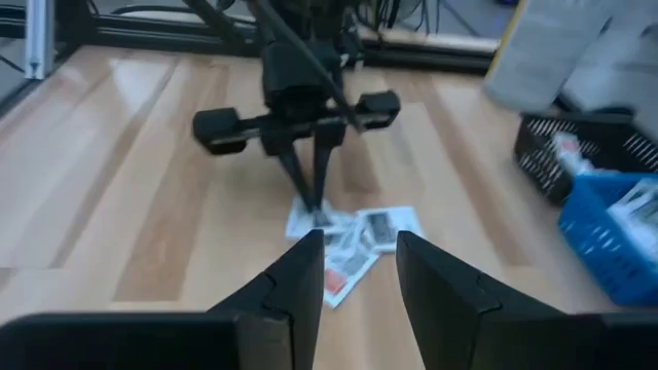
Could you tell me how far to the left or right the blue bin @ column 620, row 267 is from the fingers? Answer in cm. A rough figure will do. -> About 22cm to the right.
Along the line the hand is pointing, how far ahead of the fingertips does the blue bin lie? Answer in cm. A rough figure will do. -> It's 13cm.
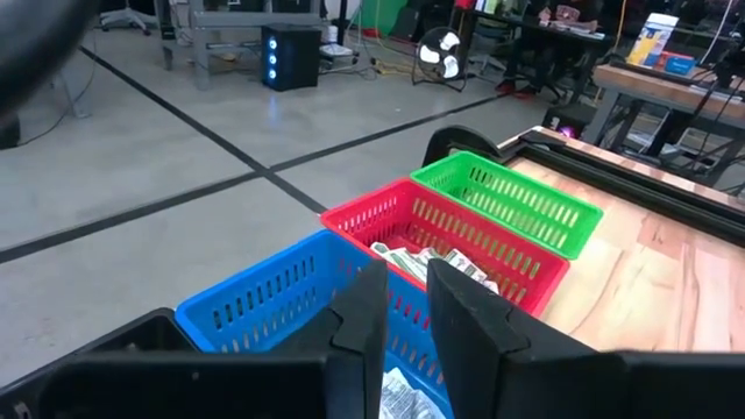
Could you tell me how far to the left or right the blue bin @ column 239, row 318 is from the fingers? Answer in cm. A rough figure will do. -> About 9cm to the left.
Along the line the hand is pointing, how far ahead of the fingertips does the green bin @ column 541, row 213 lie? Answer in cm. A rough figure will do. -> It's 26cm.
